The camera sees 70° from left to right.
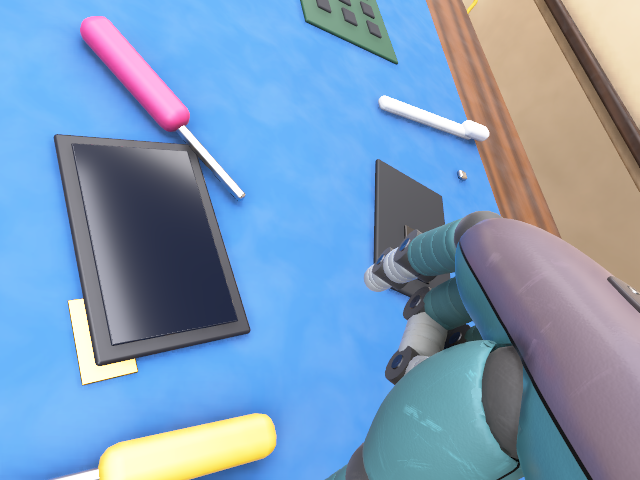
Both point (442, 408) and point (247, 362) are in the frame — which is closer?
point (442, 408)

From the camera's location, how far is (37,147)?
297 millimetres

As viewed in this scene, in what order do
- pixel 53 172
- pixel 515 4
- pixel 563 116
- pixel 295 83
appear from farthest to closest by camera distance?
1. pixel 515 4
2. pixel 563 116
3. pixel 295 83
4. pixel 53 172

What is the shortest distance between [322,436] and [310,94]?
350mm

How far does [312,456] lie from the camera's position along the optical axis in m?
0.302

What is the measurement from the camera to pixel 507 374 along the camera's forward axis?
0.293 feet

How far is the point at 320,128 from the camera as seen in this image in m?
0.481

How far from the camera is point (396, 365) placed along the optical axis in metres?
0.164

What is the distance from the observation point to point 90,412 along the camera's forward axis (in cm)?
24.3

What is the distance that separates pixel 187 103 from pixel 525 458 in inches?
14.91

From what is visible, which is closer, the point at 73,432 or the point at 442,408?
the point at 442,408

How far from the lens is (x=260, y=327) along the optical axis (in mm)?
326

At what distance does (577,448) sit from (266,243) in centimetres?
30.9

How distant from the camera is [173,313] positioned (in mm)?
288

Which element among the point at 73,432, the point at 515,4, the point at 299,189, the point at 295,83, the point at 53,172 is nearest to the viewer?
the point at 73,432

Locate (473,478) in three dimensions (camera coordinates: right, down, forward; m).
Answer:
(0.031, 0.048, 0.092)

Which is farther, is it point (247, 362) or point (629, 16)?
point (629, 16)

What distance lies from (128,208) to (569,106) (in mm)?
1852

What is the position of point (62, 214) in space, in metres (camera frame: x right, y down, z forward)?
(-0.161, -0.016, 0.286)

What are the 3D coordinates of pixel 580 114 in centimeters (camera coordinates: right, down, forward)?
(96.4, -46.5, 168.7)

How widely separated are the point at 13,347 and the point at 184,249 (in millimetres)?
113

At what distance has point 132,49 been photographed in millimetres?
356

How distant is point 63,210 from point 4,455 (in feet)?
0.462
